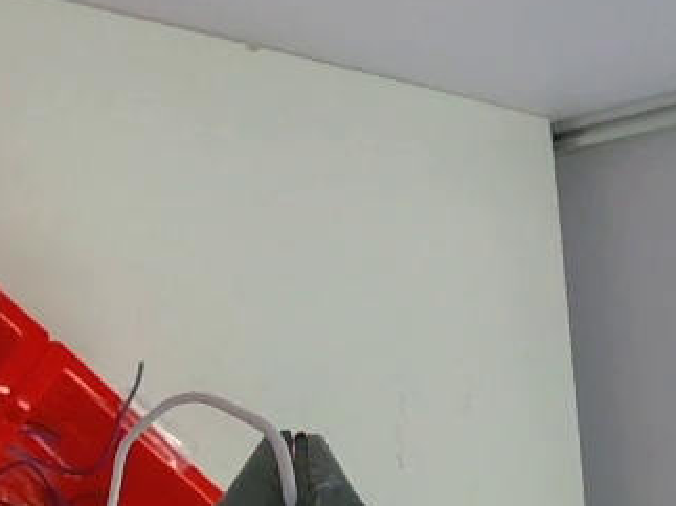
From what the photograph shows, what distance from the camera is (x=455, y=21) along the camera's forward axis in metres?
0.547

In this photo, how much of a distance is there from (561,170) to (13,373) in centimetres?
69.4

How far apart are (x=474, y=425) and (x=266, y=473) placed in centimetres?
58.0

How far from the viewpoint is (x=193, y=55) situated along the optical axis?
0.499m

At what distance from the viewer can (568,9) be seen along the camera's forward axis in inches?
21.59

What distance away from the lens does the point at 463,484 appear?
652 millimetres

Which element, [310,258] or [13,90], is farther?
[310,258]

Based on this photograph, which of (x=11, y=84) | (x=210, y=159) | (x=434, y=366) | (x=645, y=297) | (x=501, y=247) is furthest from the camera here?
(x=645, y=297)

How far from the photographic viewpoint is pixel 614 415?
2.758ft

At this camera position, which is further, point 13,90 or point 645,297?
point 645,297

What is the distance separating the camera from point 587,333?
2.829ft

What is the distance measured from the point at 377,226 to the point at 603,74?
0.816ft

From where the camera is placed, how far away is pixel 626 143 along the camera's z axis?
841 millimetres

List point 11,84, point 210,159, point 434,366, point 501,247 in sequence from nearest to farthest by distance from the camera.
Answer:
point 11,84, point 210,159, point 434,366, point 501,247

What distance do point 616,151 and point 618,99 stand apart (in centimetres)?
7.0

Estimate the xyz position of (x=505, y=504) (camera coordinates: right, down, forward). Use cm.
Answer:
(14.5, 21.7, 69.4)

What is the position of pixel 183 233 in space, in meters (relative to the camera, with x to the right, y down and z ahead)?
(-0.089, -0.011, 0.474)

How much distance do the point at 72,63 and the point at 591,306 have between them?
0.604m

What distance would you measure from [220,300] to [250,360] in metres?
0.042

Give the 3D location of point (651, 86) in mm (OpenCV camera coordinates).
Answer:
(279, -146, 765)

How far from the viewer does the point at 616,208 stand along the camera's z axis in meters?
0.846

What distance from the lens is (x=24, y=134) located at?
0.408 meters

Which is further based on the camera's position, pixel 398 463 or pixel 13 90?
pixel 398 463
